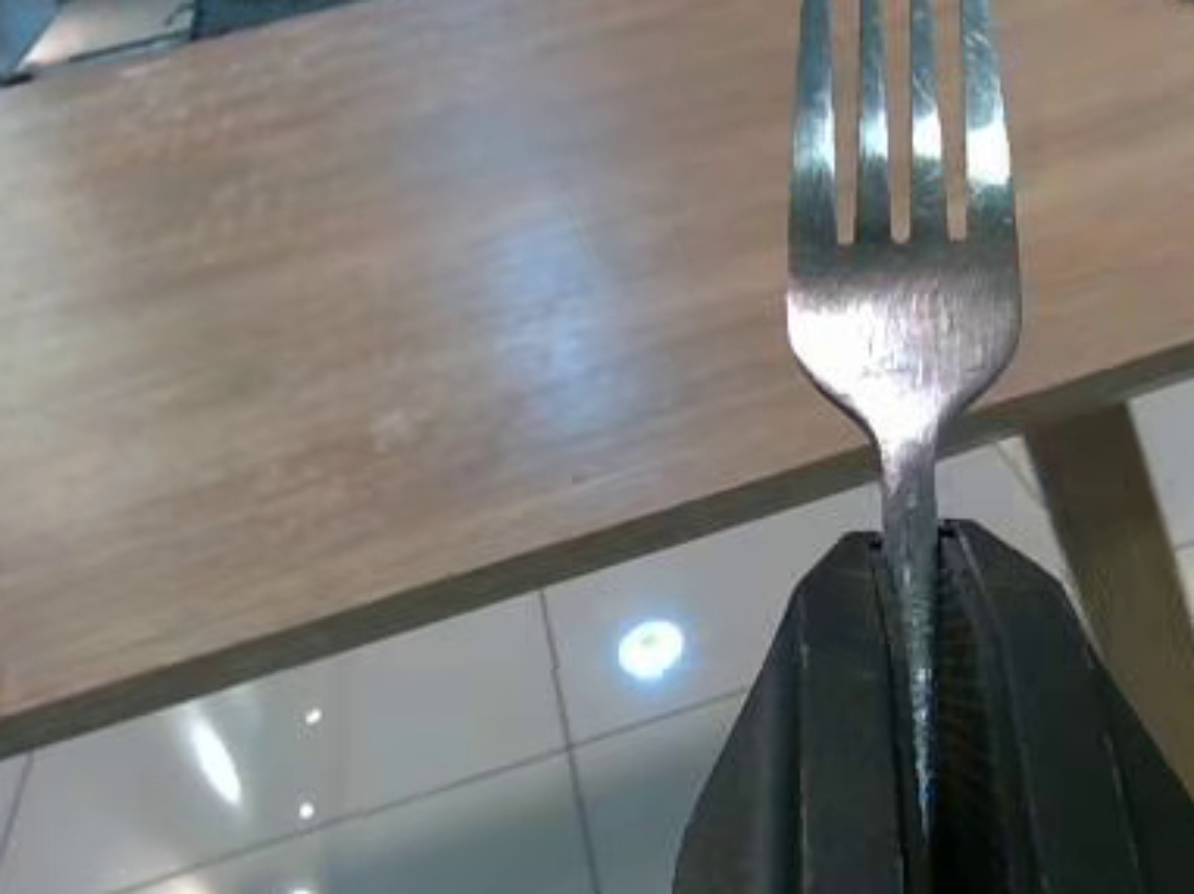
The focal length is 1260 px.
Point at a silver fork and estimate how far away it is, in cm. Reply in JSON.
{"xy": [904, 326], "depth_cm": 12.2}
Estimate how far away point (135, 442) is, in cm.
39.4
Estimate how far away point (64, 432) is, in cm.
40.7
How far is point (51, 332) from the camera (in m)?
0.478
